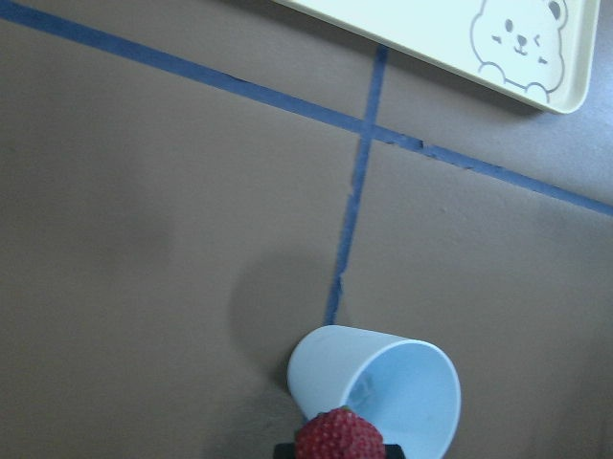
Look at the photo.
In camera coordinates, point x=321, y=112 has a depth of 29.1 cm.
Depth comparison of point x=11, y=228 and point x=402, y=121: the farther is point x=402, y=121.
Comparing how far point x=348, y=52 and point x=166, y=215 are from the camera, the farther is point x=348, y=52.
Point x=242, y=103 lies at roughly 26.8 cm from the camera.
